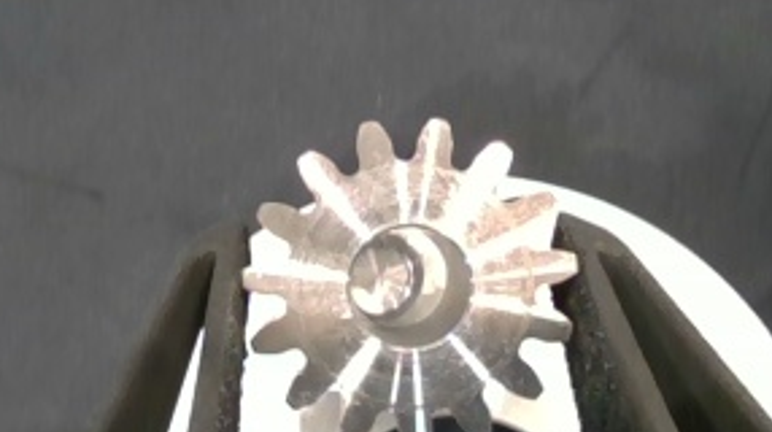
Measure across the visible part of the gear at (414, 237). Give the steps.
Actual size ≈ 3.7 cm
Edges: (392, 411), (430, 122)
Apparent size = √((430 − 392)² + (411 − 122)²) = 291 px
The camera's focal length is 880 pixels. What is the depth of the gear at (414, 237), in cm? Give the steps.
Depth = focal length × actual size / apparent size = 880 × 3.7 / 291 = 11.2 cm
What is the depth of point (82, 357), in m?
0.17
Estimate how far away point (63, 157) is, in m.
0.17
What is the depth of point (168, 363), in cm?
9.6
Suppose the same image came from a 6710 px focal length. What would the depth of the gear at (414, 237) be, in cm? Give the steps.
Depth = focal length × actual size / apparent size = 6710 × 3.7 / 291 = 85.3 cm
